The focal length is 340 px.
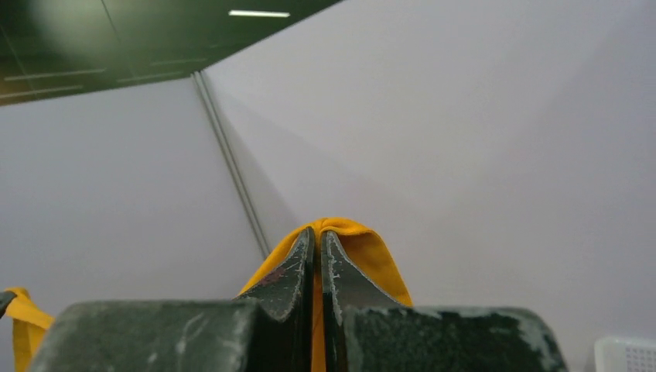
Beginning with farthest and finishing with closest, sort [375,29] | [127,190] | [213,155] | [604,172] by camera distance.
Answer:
1. [213,155]
2. [127,190]
3. [375,29]
4. [604,172]

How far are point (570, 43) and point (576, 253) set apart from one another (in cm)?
40.7

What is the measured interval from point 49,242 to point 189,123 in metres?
0.473

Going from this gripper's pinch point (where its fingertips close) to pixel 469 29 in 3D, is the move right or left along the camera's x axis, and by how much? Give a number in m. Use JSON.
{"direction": "right", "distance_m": 0.272}

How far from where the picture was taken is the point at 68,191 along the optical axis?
0.768 meters

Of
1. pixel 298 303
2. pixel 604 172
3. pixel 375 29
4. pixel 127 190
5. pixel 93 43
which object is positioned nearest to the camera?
pixel 298 303

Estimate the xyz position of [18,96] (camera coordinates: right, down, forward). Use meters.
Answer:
(-1.976, -0.583, 2.106)

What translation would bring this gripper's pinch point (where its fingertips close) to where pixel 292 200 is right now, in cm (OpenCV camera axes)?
(-11.1, 1.8, 91.1)

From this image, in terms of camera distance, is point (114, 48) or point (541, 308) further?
point (114, 48)

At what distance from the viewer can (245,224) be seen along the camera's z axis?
117.8cm

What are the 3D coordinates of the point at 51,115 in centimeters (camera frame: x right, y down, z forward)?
(-63.4, -16.7, 75.5)

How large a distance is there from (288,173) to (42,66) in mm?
2195

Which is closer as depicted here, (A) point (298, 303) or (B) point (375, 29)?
(A) point (298, 303)

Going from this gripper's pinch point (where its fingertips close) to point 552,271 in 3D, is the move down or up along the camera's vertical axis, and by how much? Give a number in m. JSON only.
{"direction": "down", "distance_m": 0.160}

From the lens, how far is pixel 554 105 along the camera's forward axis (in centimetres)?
60.4

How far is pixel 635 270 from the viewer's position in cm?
63.5

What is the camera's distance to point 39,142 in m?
0.735

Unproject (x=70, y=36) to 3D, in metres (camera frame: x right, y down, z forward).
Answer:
(-1.714, -1.003, 2.191)

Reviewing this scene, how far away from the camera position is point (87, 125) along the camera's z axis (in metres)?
0.809

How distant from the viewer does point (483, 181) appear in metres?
0.723

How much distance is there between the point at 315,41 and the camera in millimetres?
803

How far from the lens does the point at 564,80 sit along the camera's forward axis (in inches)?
22.92

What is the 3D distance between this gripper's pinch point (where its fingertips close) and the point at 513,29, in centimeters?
63.4

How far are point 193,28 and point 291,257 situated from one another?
2.925m

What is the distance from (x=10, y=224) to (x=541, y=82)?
1083 mm

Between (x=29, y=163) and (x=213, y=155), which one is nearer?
(x=29, y=163)

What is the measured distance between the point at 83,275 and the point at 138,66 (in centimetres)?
203.4
